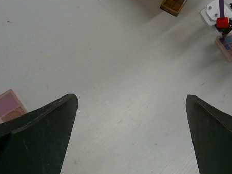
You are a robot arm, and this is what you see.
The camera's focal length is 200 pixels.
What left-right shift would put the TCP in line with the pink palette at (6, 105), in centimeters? Around 22.7 cm to the left.
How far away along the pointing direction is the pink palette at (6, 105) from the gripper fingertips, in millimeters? The pink palette at (6, 105) is 100 mm ahead.
